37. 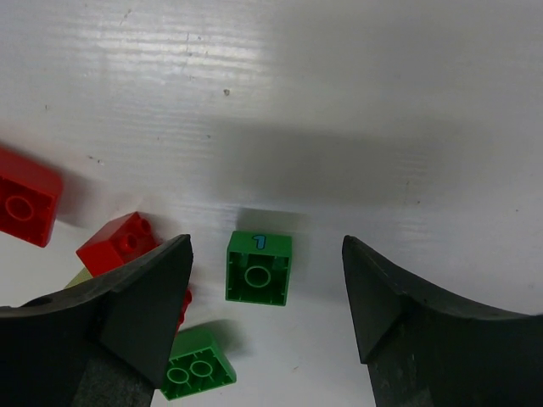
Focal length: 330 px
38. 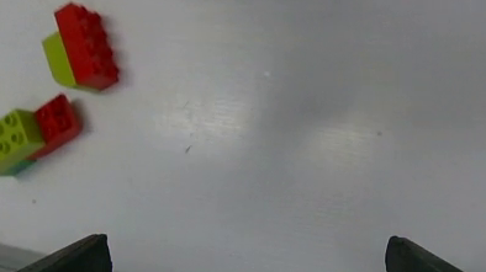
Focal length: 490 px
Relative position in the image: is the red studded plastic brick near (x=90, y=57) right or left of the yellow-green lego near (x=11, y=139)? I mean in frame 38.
right
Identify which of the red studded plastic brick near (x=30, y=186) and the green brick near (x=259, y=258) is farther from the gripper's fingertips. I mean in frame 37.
red studded plastic brick
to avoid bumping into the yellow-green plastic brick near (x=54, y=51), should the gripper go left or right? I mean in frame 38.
right
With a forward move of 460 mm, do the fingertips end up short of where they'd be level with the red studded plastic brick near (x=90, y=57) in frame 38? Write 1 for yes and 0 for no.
0
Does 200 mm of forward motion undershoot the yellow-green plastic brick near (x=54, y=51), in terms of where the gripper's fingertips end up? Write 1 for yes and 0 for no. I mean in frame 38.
1
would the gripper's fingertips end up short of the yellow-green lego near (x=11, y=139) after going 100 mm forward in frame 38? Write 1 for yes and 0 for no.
1
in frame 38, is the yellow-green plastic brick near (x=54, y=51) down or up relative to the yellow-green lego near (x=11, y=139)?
up
